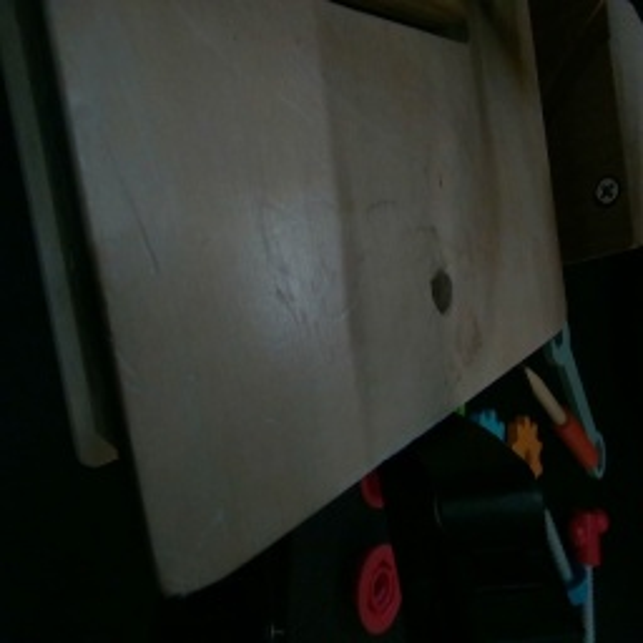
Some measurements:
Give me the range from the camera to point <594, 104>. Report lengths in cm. Close to 15.3 cm.
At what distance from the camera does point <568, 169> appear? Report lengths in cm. 16.2 cm, roughly.
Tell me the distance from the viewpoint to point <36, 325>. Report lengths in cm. The camera is 14.3 cm from point <36, 325>.
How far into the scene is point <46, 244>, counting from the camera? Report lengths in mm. Close to 125 mm.
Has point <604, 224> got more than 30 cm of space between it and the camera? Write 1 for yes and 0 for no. 0
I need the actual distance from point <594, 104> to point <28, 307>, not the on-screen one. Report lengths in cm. approx 22.2 cm
